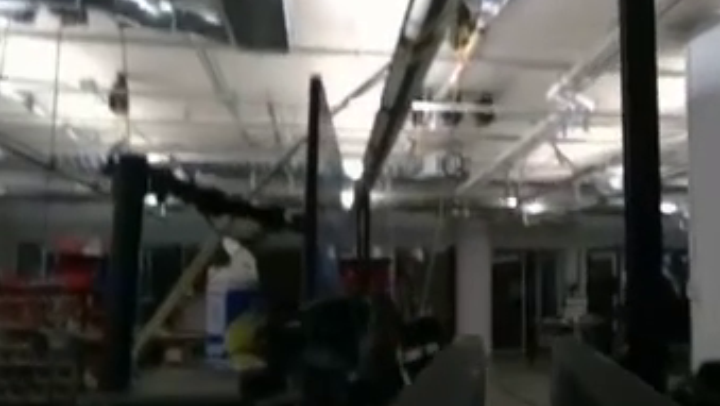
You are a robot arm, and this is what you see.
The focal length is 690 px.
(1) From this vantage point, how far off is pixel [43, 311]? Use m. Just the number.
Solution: 4.23
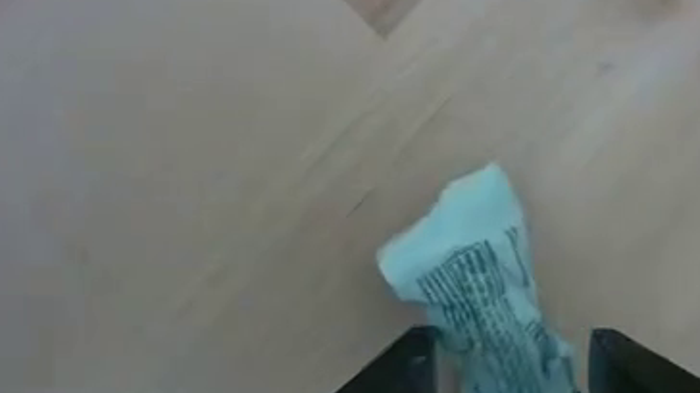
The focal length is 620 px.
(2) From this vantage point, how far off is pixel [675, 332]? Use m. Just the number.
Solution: 0.12
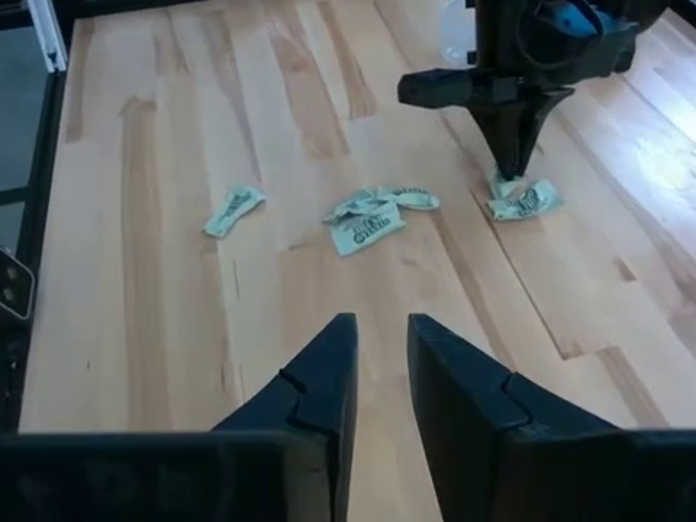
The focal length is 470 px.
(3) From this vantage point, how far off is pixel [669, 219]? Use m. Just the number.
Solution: 0.39
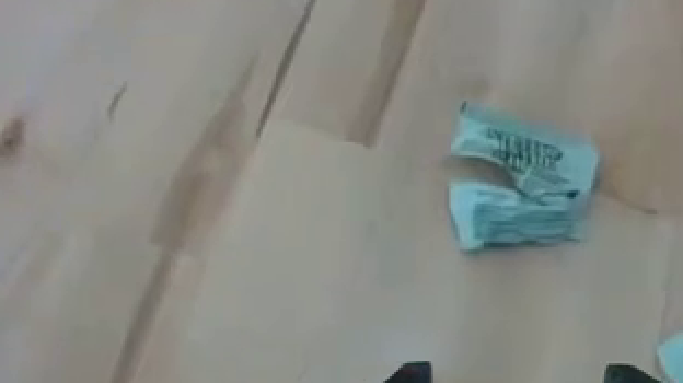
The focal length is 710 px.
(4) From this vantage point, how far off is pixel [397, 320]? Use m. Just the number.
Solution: 0.26
